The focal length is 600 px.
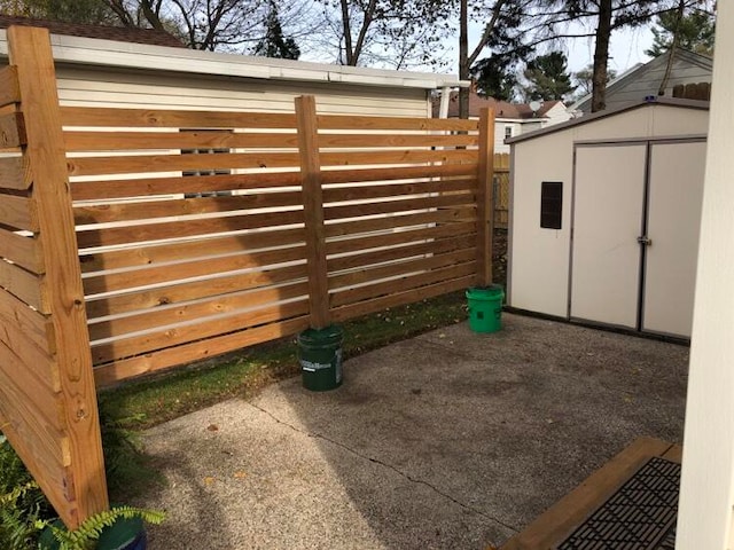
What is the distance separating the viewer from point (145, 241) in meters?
4.56

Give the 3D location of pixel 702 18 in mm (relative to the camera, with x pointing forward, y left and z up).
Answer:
(14234, -7963, 6085)

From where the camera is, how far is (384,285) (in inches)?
258

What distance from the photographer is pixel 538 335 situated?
21.6 ft

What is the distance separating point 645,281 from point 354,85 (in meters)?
4.75

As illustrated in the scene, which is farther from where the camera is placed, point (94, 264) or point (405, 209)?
point (405, 209)

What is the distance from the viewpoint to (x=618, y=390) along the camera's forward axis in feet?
16.4

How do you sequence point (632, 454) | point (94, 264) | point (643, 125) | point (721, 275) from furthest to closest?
point (643, 125)
point (94, 264)
point (632, 454)
point (721, 275)

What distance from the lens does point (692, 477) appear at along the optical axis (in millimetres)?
1276

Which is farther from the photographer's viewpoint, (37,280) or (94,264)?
(94,264)

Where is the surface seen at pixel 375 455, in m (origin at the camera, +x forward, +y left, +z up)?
(4.01, -0.06, -1.21)

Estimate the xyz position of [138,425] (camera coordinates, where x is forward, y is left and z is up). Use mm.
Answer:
(4547, 1735, -1144)

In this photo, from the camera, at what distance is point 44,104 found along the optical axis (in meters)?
2.60

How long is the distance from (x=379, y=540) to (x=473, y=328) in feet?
13.1

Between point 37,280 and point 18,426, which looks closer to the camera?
point 37,280

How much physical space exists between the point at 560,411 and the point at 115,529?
324 centimetres

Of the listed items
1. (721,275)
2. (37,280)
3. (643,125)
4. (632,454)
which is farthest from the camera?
(643,125)

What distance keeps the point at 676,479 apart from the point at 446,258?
176 inches

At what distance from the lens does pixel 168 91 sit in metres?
6.87

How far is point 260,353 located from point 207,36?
20637 mm

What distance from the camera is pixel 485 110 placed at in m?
7.29

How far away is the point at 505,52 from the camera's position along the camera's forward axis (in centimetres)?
1461

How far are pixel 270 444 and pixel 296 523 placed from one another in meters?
1.01
